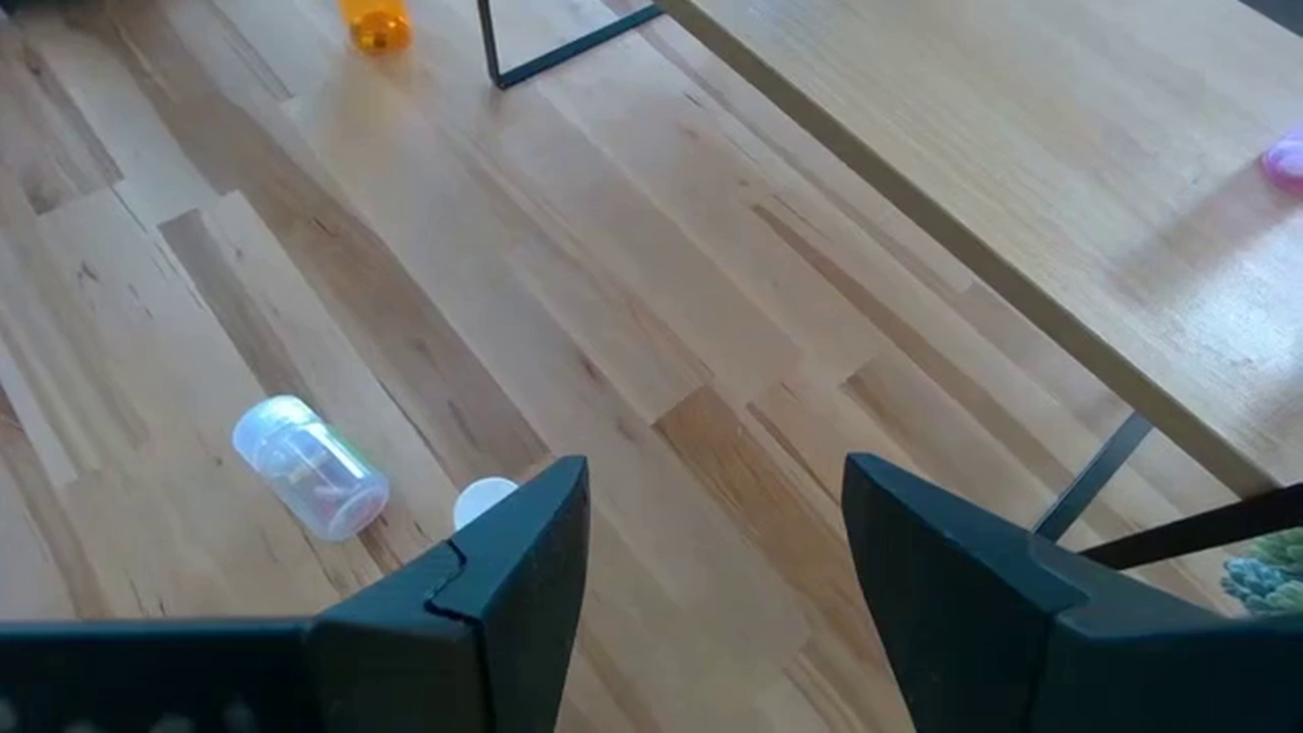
**Question:** Does a 6.6 centimetres opening suffice to grasp the small white-capped pink medicine bottle at x=328, y=485 across its width?
**Answer:** Yes

**Question:** What does the small white-capped pink medicine bottle at x=328, y=485 measure lengthwise in cm? Digits only.
**Answer:** 6.7

